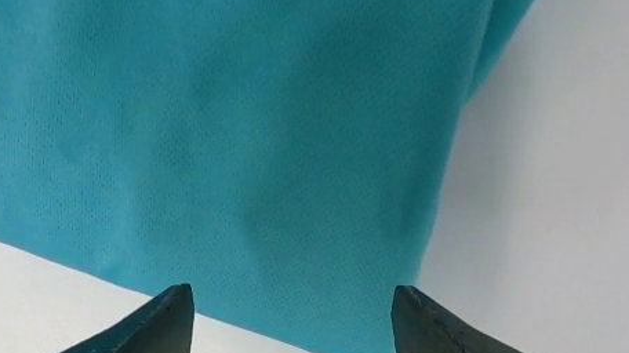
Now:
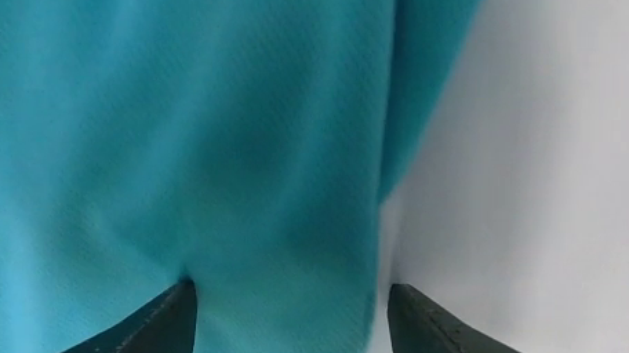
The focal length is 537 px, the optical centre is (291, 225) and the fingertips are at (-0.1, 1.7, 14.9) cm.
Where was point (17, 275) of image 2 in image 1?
[134, 155]
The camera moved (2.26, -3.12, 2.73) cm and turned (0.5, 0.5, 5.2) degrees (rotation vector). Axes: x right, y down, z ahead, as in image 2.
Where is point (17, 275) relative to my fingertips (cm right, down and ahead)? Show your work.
In image 1: (134, 155)
Lens distortion: small
With the camera's turn undone = (134, 155) rotated by (-0.5, -0.5, -5.2) degrees = (124, 174)
Parallax in x = 124 − 17 = 107 px
Pixels from centre = 124 − 291 = -167 px
Depth = (focal length × move right − pixels from centre × move ahead) ÷ parallax = (537 × 2.26 − (-167) × 2.73) ÷ 107 = (1213.62 − (-455.91)) ÷ 107 = 1669.53 ÷ 107 = 15.6 cm
Right of the camera = (x − centre x) × depth ÷ focal length = (17 − 291) × 15.6 ÷ 537 = -8.0 cm
Down from the camera = (y − centre y) × depth ÷ focal length = (275 − 225) × 15.6 ÷ 537 = 1.5 cm
From the fingertips = (right, down, depth) − fingertips = (-8.0, 1.5, 15.6) − (-0.1, 1.7, 14.9) = (-7.9, -0.2, 0.7) cm
Would the fingertips close on that exact spot? no
